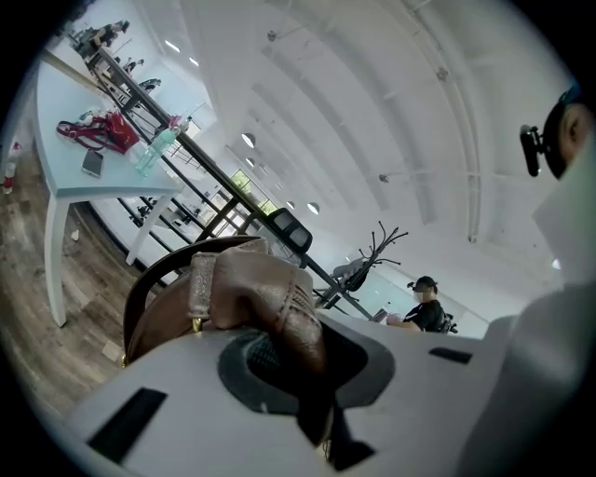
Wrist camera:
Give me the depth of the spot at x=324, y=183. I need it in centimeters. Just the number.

444.5

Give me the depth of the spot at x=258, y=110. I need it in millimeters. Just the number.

3375

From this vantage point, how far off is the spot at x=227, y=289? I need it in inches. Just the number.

2.9

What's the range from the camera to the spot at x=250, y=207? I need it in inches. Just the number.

38.8

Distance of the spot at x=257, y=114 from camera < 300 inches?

yes

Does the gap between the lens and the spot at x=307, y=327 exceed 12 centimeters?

no

